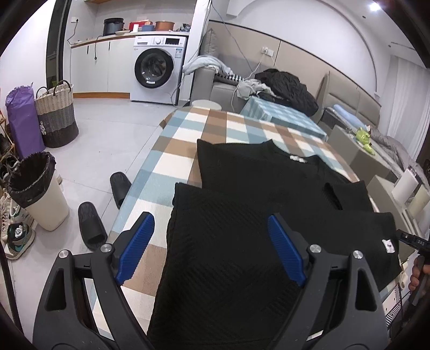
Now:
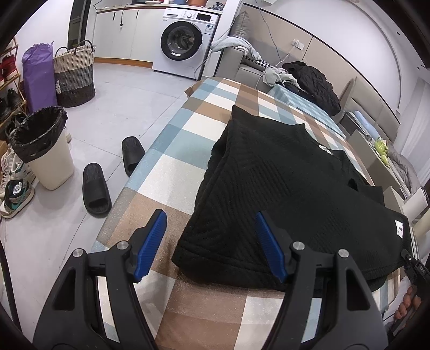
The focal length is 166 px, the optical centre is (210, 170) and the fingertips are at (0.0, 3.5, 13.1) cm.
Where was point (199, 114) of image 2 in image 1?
[168, 153]
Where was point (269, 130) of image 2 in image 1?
[233, 157]
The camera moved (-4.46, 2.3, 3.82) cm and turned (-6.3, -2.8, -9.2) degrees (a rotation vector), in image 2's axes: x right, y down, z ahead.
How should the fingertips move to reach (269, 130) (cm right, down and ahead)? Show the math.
Same point in image 1: (233, 157)
Lens distortion: too large to triangulate
Estimated depth ≈ 32.3 cm
Right of the camera ≈ 12.3 cm
Down from the camera ≈ -8.3 cm
From the fingertips = (right, down, depth) − fingertips = (12.3, -8.3, 32.3) − (0.0, 3.5, 13.1) = (12.3, -11.8, 19.2) cm
Would the fingertips close on that exact spot? no
